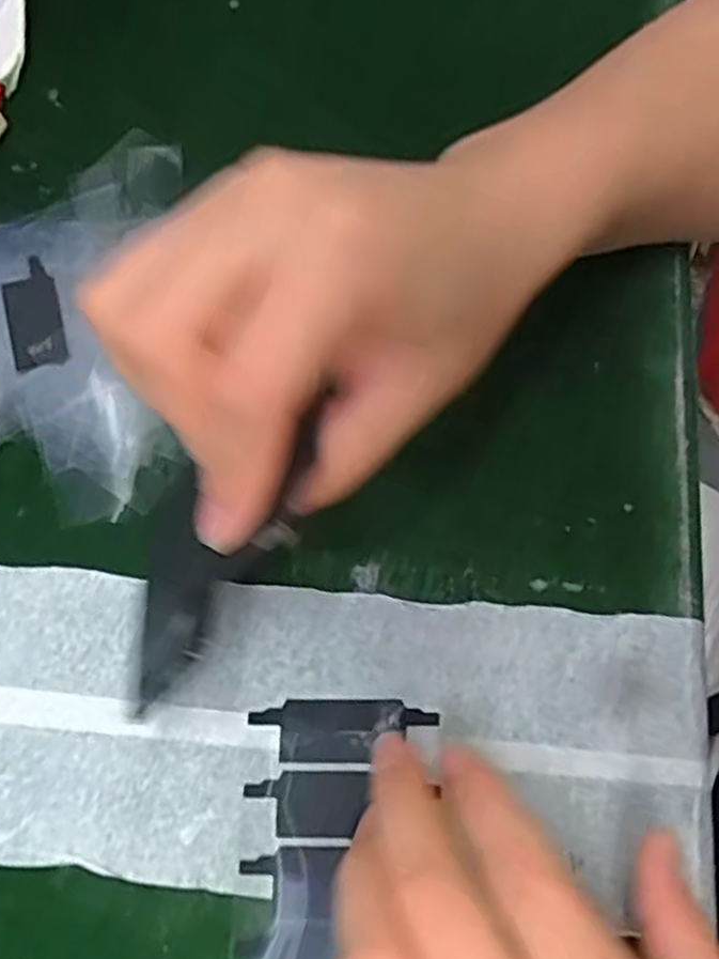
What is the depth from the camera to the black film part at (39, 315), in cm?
29.7
